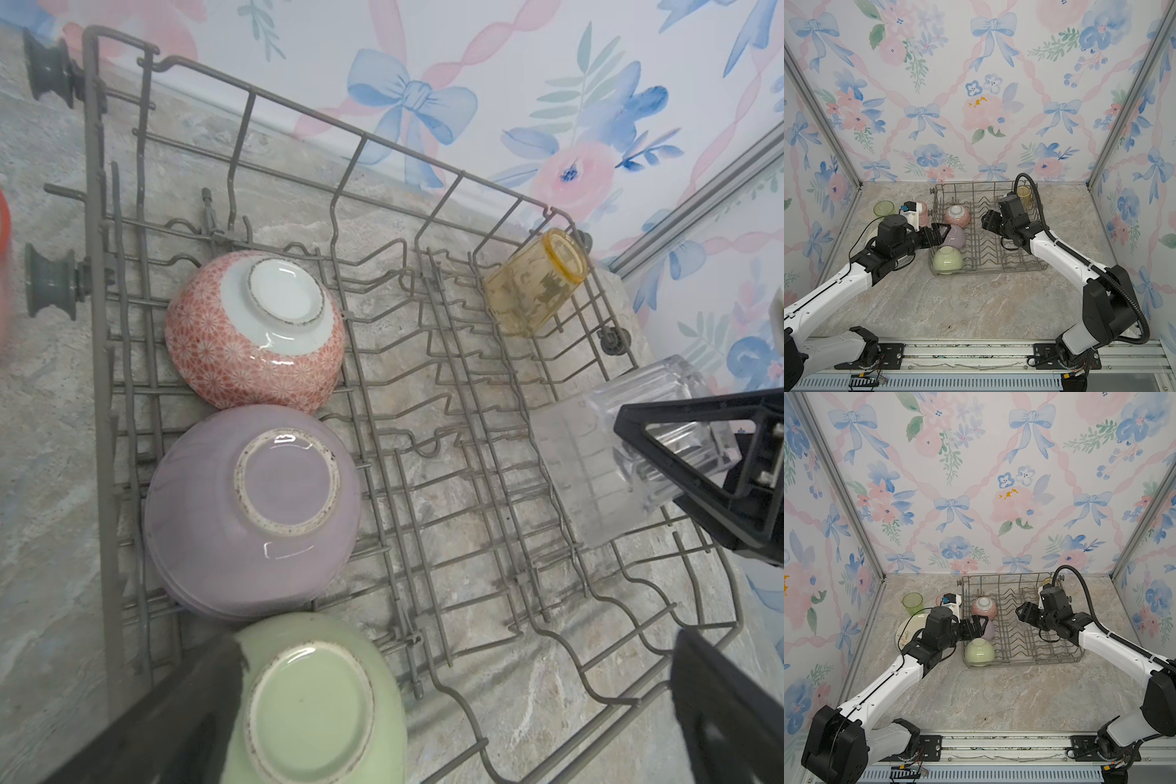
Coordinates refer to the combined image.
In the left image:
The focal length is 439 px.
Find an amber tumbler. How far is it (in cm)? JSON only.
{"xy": [536, 281], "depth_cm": 46.0}
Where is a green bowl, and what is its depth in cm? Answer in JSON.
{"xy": [314, 706], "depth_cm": 17.8}
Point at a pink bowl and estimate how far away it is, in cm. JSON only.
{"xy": [253, 332], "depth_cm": 25.9}
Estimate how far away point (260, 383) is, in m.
0.267
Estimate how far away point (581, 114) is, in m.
0.535
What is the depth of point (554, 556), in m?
0.407
